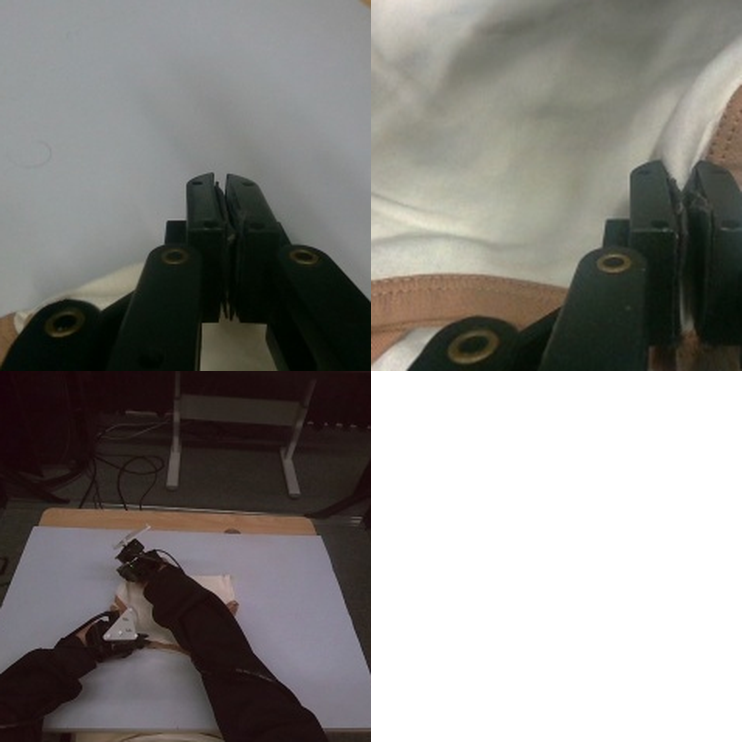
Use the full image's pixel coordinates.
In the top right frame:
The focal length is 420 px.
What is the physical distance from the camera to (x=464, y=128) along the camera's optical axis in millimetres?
154

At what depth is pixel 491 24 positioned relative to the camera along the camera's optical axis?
17.4cm

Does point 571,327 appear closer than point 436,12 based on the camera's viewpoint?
Yes

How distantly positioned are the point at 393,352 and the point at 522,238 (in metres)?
0.04

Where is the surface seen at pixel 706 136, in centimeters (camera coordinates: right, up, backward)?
(4.1, 1.4, -11.0)

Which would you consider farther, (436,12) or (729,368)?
(436,12)

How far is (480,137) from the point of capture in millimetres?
150

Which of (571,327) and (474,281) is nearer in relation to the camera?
(571,327)

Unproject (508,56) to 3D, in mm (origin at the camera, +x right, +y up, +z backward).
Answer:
(-17, 50, -168)

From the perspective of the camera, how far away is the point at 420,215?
13.6 centimetres

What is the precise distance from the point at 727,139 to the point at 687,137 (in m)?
0.01

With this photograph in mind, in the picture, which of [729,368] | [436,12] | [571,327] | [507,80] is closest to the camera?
[571,327]

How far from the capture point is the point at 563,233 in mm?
116

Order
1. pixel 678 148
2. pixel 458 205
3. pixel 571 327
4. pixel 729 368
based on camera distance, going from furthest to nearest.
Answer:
pixel 458 205
pixel 678 148
pixel 729 368
pixel 571 327

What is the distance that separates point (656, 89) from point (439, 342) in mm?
102

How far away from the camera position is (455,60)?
6.83 inches

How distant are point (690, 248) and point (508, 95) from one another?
0.317 ft

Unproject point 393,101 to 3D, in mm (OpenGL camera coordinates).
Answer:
(-60, 32, -173)

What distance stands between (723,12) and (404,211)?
12.6 cm

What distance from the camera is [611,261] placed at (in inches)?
2.90

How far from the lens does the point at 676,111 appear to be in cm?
12.0

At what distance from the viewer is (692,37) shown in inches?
5.59

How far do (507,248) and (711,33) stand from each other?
0.10m
